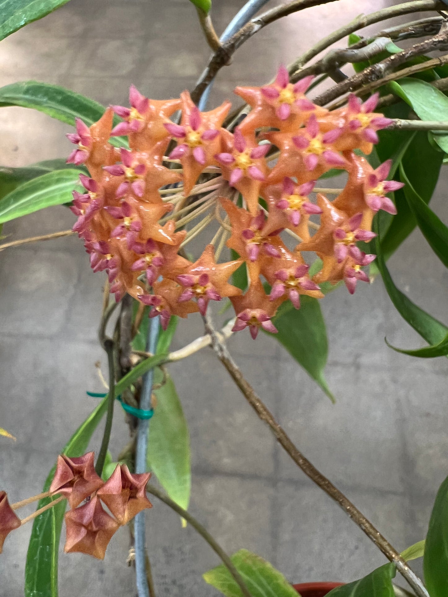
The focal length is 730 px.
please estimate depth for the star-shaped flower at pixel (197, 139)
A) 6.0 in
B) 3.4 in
A
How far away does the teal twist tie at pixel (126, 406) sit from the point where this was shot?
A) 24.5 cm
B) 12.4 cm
A
